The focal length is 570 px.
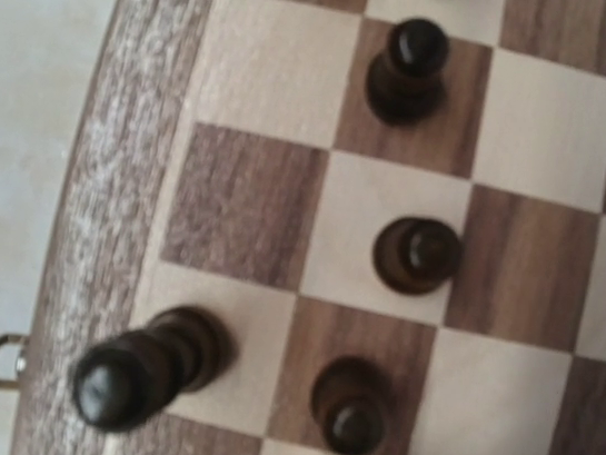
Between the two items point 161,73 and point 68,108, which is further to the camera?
point 68,108

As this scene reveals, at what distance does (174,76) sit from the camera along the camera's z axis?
12.0 centimetres

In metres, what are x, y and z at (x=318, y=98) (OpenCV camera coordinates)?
(0.003, -0.027, 0.118)

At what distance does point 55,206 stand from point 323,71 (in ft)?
0.259

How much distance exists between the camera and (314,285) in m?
0.115

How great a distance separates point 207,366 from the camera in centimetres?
10.5

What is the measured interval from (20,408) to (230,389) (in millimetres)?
49

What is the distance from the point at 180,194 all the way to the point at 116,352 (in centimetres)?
5.3

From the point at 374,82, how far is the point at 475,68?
0.025 meters

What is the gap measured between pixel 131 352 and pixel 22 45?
116 millimetres

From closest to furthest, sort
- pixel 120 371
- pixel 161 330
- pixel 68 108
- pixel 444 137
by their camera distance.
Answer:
pixel 120 371
pixel 161 330
pixel 444 137
pixel 68 108

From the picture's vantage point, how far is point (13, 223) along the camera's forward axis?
143 mm

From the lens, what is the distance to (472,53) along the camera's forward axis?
11.7 cm

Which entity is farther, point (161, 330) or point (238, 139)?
point (238, 139)

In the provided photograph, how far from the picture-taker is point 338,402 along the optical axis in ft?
0.292

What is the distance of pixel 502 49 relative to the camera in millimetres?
117

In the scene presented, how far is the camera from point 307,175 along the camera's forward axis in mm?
117

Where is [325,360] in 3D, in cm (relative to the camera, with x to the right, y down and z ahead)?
(0.5, 2.7, 11.4)

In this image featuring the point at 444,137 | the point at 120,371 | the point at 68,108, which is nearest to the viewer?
the point at 120,371

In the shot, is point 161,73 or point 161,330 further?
point 161,73

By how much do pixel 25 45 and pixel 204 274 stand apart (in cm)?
9.0

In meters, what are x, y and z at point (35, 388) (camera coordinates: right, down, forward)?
(-0.059, 0.036, 0.116)

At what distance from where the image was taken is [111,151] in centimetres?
11.9
